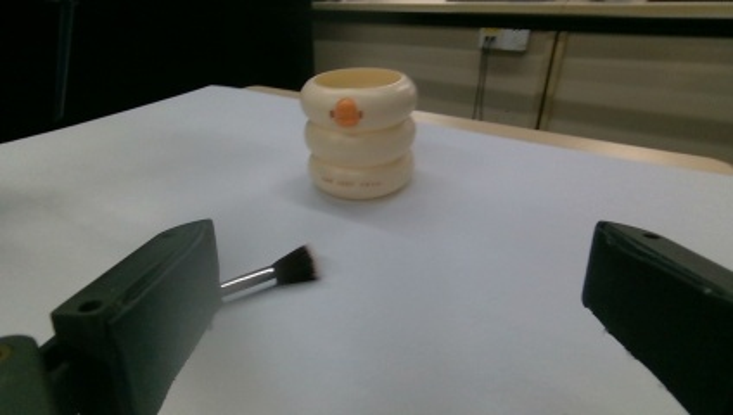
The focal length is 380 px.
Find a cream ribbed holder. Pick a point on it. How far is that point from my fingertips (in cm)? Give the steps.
Where the fingertips would meet: at (395, 228), depth ≈ 11.2 cm
Cream ribbed holder: at (356, 99), depth ≈ 29.3 cm
Ahead = object depth - fingertip depth = 29.3 - 11.2 = 18.1 cm
Right of the fingertips ≈ -1.6 cm
Down from the fingertips ≈ -9.0 cm
Total distance = √(ahead² + right² + down²) = √(18.1² + (-1.6)² + (-9.0)²) = 20.3 cm
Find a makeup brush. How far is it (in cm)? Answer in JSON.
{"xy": [291, 270], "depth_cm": 25.2}
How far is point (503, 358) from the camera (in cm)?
20.1
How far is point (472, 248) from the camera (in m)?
0.282
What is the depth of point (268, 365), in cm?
20.2
